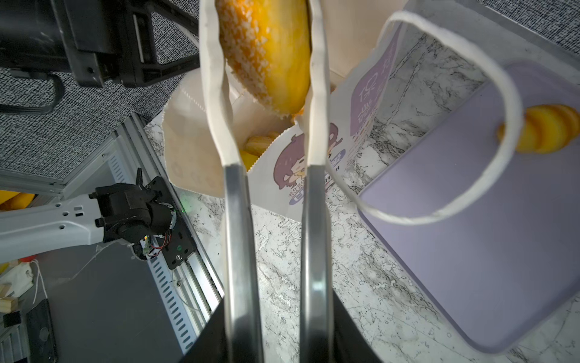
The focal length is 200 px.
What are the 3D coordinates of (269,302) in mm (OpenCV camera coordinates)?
(-22, 220, 372)

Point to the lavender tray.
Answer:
(470, 235)

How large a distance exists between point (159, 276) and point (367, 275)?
42.3 centimetres

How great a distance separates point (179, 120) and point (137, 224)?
0.854 ft

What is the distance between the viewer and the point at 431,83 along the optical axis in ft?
1.273

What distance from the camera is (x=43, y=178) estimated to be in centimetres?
55.3

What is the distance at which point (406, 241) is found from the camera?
0.338m

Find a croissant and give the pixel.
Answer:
(546, 129)

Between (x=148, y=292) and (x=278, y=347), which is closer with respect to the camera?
(x=278, y=347)

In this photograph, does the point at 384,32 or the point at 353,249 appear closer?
the point at 384,32

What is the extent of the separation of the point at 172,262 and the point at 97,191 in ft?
0.632

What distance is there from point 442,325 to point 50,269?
2.807 feet

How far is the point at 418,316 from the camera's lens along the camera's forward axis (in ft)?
1.031

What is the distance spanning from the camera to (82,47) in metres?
0.127

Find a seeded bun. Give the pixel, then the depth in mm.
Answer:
(266, 50), 83 mm

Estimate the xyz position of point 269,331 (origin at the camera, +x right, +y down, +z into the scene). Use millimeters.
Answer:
(-21, 261, 361)

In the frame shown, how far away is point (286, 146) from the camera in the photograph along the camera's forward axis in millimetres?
152

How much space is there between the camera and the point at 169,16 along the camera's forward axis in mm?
149

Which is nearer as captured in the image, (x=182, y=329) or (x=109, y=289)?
(x=182, y=329)

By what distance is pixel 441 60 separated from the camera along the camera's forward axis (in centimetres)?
39.3
